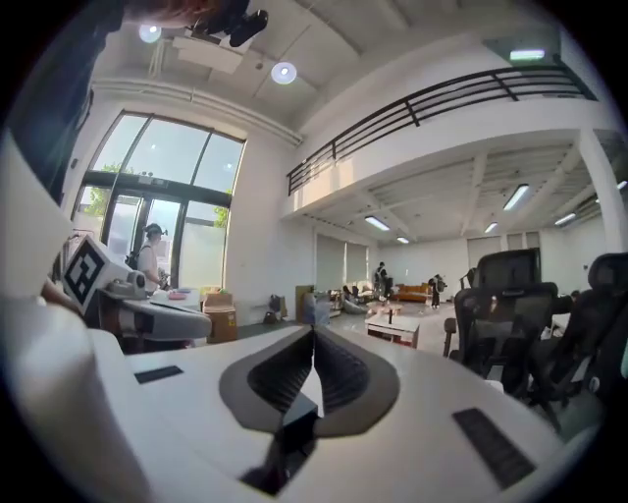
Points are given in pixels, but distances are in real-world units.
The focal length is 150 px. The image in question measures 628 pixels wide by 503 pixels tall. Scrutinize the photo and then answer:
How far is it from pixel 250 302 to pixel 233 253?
3.652ft

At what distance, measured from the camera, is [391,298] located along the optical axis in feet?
20.266

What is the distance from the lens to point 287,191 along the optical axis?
12.780ft

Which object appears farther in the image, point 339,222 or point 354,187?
point 339,222

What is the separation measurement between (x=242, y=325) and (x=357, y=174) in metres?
3.581

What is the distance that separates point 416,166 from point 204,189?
3896 mm

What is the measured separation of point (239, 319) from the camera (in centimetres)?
278.4

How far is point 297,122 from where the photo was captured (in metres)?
3.636

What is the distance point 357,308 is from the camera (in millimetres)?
4786

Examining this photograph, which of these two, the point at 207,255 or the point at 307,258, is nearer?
the point at 207,255

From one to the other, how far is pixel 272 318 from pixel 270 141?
467.4 cm

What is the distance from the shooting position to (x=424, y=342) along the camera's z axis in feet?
7.391

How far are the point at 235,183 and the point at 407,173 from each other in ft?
11.378

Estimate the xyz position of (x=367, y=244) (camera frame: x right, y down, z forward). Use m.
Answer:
(2.317, -0.362, 6.448)

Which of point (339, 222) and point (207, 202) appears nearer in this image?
point (207, 202)

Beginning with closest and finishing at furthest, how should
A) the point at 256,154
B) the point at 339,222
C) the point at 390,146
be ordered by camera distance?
the point at 390,146 → the point at 256,154 → the point at 339,222

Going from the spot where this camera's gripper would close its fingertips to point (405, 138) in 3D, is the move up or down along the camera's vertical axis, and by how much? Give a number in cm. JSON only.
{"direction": "up", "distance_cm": 152.4}

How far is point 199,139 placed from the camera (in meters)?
2.505

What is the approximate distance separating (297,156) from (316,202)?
7.386 feet

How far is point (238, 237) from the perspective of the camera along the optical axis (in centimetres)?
295.8

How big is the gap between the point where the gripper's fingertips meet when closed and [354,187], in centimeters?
242.4

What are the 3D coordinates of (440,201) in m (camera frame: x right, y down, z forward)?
(2.834, -1.151, 2.696)

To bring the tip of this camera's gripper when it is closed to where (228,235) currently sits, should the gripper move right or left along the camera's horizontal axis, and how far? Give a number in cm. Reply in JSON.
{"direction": "left", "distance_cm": 182.5}

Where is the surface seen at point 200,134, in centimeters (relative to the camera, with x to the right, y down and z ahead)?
(-286.9, -293.6, 250.7)

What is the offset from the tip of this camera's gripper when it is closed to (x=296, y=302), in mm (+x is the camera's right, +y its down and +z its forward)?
(-518, 1306, 3777)

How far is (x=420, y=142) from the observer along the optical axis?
4.342ft

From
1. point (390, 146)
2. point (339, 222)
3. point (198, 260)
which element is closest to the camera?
point (390, 146)
